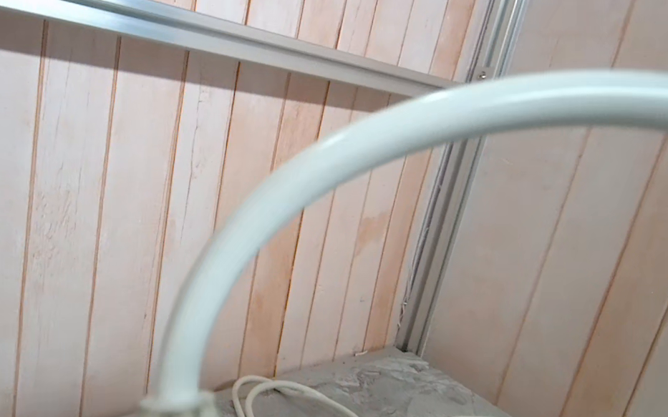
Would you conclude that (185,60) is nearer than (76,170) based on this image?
No

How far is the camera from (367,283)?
2.530ft

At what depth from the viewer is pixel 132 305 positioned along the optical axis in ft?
1.55

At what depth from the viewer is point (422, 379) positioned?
0.75 m

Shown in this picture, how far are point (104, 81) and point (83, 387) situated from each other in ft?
0.96

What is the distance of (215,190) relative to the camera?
517 millimetres

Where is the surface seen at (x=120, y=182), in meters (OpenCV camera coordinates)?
(-0.203, -0.022, 0.428)

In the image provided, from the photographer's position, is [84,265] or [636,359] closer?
[84,265]

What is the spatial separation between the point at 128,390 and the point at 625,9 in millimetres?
727

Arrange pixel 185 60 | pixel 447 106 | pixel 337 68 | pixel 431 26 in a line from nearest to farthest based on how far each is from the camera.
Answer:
pixel 447 106 → pixel 185 60 → pixel 337 68 → pixel 431 26

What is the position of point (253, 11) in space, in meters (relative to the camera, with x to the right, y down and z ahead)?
(-0.084, -0.192, 0.493)

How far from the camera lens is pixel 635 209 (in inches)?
27.96

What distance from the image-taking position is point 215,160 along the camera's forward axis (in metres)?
0.51

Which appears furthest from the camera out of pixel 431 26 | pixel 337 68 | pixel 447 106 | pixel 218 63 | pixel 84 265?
pixel 431 26

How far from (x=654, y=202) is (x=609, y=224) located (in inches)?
1.89

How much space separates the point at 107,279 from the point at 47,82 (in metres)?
0.19

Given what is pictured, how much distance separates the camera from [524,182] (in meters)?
0.78

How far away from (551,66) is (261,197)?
75.8 centimetres

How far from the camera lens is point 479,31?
2.540ft

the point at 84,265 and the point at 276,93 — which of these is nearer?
the point at 84,265

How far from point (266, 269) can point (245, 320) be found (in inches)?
2.56

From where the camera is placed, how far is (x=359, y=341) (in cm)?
79.5

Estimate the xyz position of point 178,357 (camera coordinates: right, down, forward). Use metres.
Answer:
(-0.024, 0.022, 0.073)
